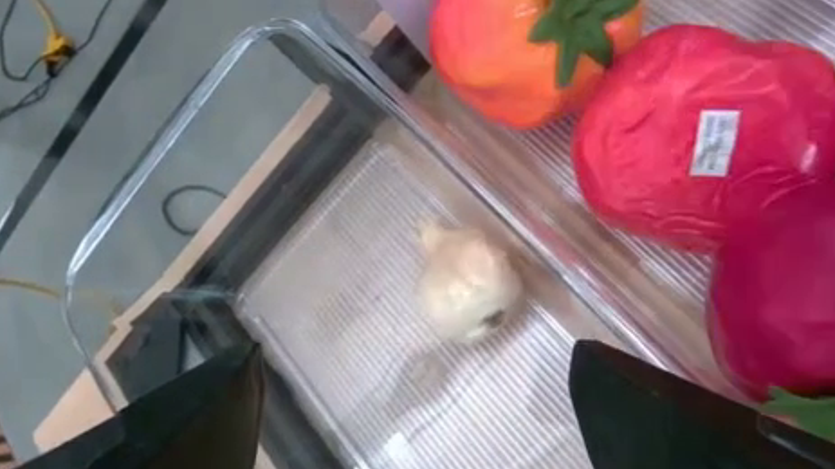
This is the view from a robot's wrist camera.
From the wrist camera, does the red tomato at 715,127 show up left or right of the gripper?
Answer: right
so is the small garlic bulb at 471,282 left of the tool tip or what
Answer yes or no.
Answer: no
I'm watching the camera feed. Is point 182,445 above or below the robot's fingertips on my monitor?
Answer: below
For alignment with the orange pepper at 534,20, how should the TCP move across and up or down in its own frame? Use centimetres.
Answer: right: 4.9 cm, up: 6.7 cm
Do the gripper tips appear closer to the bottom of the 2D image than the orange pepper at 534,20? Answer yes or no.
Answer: yes
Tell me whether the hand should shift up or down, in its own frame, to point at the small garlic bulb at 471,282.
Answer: down
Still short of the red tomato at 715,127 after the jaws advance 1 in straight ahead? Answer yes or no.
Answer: yes
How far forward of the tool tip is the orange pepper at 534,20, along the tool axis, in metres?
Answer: 0.121 m
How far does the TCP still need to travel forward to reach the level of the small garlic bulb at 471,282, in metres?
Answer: 0.123 m
